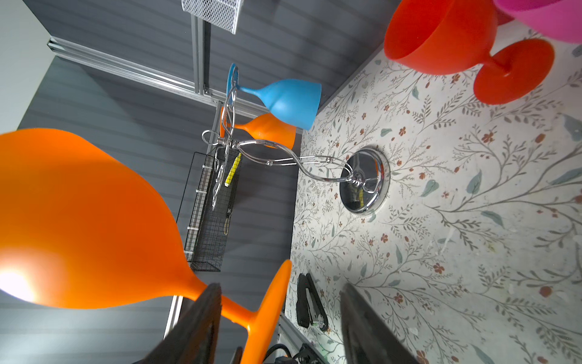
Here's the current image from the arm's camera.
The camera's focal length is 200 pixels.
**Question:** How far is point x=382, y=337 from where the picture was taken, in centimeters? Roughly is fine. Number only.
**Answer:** 6

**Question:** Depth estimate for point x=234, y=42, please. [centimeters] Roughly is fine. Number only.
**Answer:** 61

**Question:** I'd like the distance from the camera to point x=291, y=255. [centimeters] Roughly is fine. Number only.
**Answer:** 79

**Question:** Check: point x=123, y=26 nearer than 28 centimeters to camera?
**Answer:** Nope

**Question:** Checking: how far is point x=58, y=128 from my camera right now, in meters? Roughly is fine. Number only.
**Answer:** 0.66

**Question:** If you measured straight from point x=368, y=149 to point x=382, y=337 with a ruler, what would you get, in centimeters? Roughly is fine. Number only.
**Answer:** 45

